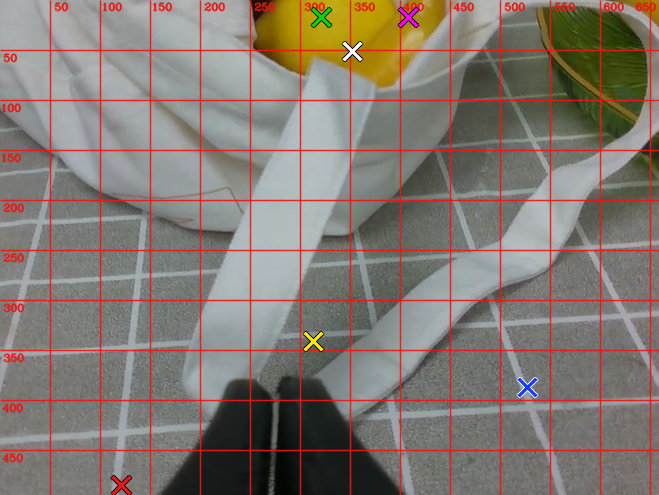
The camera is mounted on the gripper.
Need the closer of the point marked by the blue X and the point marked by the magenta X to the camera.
point marked by the blue X
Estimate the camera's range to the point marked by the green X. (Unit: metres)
0.349
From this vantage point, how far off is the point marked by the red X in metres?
0.240
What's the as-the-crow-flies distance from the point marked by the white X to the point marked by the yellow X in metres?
0.136
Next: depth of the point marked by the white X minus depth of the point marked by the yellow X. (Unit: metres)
0.066
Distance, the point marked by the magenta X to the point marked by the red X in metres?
0.209
